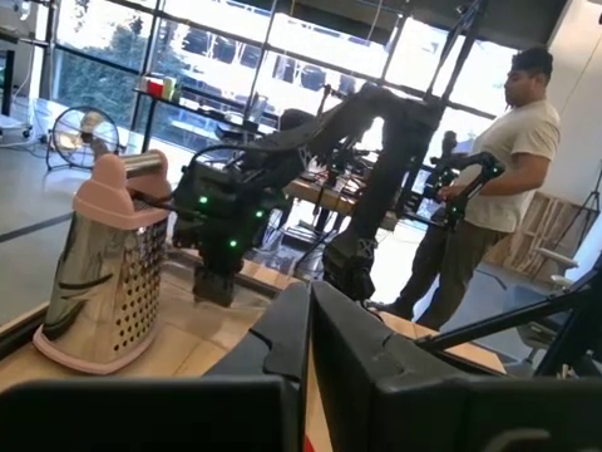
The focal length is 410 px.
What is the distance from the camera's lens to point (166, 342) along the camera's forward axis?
561 millimetres

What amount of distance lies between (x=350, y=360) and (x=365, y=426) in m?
0.010

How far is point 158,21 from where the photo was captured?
170.61 inches

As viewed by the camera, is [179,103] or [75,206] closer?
[75,206]

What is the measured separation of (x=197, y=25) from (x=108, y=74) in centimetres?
115.8

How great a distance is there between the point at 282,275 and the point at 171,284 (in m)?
0.270

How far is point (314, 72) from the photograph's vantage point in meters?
4.453

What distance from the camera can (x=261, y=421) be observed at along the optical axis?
0.117 feet

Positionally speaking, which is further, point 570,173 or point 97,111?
point 570,173

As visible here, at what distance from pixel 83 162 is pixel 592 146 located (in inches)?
193.46

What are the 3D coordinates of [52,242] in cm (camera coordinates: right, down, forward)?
(-150.1, 10.2, 233.5)

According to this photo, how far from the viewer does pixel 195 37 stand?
14.350ft

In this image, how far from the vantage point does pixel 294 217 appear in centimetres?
332.1

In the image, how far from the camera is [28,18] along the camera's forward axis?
11.922 ft

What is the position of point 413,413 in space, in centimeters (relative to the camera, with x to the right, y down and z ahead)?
(1.3, 2.2, 4.8)

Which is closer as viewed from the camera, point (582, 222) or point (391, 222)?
point (391, 222)

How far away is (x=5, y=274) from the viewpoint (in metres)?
1.914
